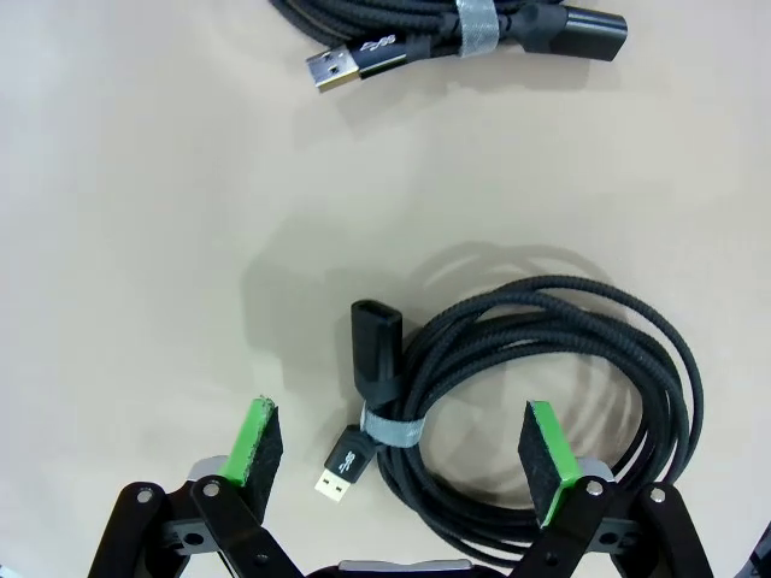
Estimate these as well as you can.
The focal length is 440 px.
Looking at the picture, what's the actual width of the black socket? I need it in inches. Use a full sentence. In reality, the black socket is 0.6 inches wide.
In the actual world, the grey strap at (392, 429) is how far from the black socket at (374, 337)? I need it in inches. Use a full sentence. The 3D distance between the grey strap and the black socket comes to 1.4 inches.
